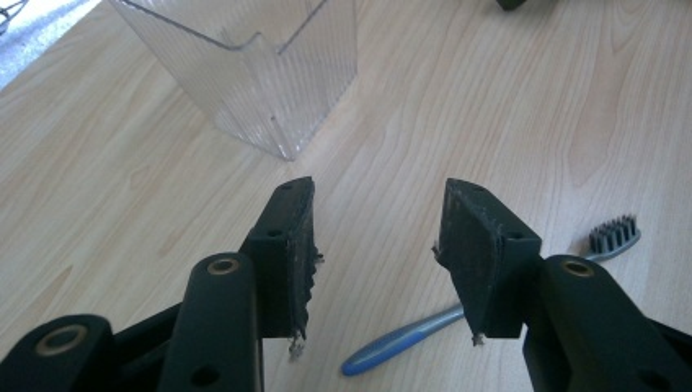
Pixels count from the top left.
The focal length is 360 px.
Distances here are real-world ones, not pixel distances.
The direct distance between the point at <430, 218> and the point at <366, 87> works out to 12 cm.
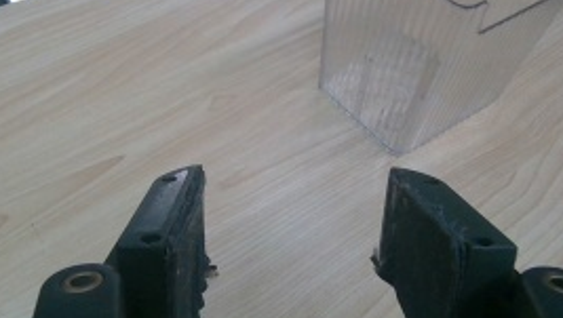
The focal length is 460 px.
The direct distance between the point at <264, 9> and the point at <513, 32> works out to 19 cm.
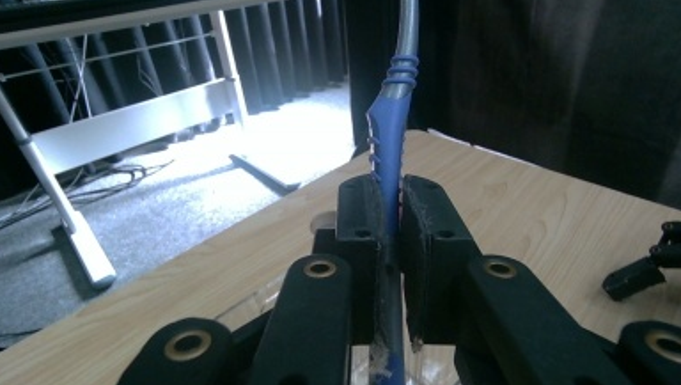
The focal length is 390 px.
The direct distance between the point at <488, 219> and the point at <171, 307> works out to 32 cm.
